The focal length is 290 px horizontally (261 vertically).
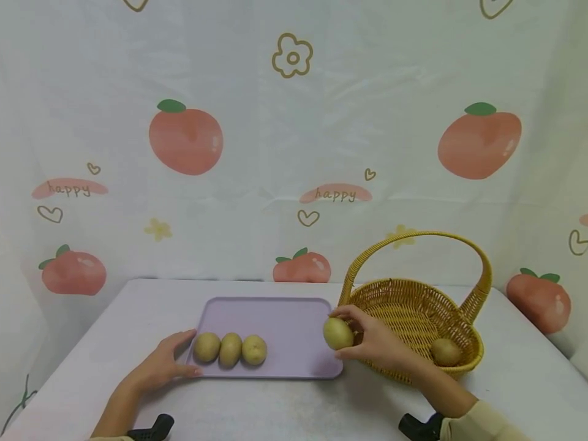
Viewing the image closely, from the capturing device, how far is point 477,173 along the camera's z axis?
2.062 ft

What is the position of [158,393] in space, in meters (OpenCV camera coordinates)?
(-0.237, 0.336, 0.489)

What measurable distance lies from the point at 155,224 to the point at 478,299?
2.337ft

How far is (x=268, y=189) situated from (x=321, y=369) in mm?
413

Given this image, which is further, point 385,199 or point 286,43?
point 385,199

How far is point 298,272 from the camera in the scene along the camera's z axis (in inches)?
30.11

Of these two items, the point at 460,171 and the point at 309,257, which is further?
the point at 309,257

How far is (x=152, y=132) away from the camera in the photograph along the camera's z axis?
0.576 meters

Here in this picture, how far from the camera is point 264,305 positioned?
2.252 feet

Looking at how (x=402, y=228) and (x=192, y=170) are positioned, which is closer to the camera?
(x=192, y=170)

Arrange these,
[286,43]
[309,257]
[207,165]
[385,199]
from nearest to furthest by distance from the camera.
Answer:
[286,43] < [207,165] < [385,199] < [309,257]

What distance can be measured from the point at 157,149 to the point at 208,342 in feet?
1.479

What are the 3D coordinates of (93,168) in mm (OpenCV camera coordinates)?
(-442, -127, 608)

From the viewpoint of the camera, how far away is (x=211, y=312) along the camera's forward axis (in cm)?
65.0

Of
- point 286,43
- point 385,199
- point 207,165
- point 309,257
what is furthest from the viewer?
point 309,257

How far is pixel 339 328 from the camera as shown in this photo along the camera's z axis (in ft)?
1.554

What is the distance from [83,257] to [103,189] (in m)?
0.224

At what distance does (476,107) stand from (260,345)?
0.662 metres

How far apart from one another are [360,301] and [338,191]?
0.287 m

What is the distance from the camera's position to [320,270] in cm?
76.6

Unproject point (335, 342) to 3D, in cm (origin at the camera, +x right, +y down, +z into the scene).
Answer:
(6.6, 21.9, 46.7)

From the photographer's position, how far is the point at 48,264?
2.291ft

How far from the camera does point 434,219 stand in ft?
2.298
